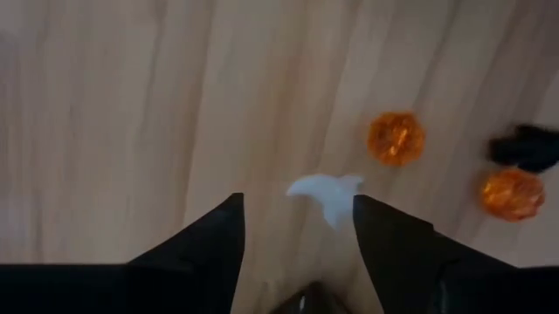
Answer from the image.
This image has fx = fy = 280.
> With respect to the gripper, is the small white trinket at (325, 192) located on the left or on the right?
right
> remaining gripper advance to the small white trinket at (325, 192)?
0.021 meters
